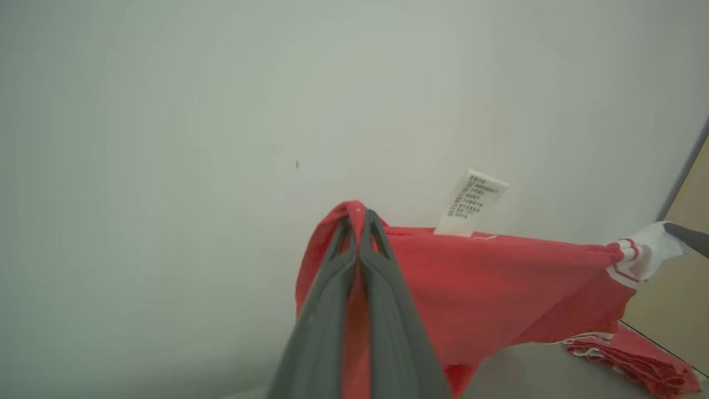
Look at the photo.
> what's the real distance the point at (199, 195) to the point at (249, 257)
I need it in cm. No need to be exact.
11
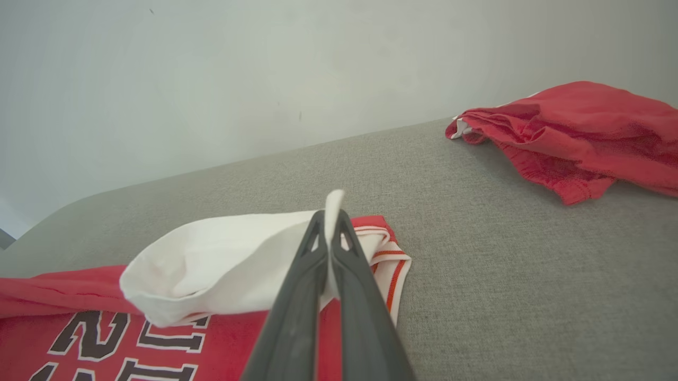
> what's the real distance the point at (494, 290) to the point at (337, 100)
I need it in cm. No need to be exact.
45
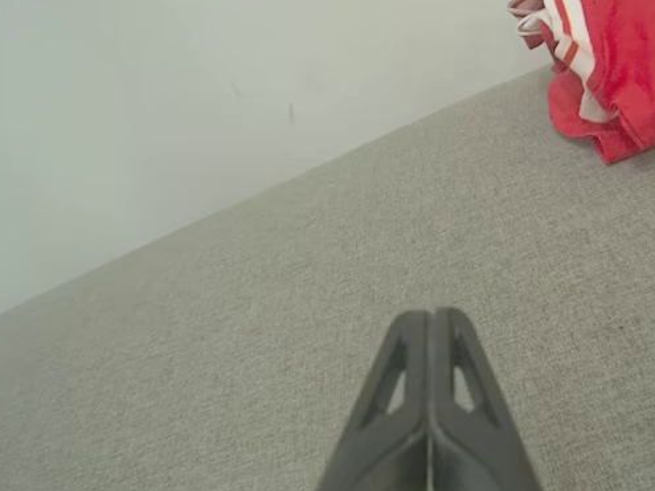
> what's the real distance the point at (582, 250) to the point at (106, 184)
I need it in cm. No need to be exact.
54
